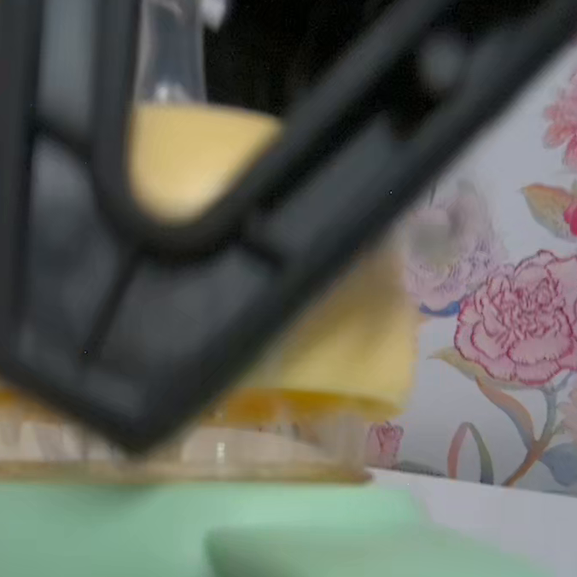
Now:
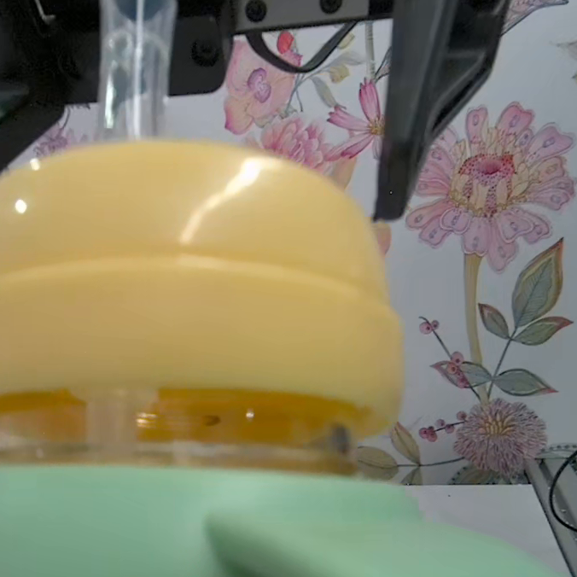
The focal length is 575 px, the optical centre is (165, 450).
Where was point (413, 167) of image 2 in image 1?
moved
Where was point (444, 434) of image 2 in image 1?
out of view
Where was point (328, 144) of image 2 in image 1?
out of view
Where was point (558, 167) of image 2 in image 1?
out of view
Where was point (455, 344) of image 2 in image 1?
out of view
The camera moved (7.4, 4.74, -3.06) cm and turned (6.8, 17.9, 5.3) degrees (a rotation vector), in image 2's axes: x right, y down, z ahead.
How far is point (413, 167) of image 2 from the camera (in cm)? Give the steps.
Match in image 1: it moved, so can't triangulate
Depth by eye ≈ 9.4 cm
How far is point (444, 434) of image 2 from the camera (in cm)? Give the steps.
Match in image 1: out of view, so can't triangulate
Depth by eye ≈ 67.0 cm
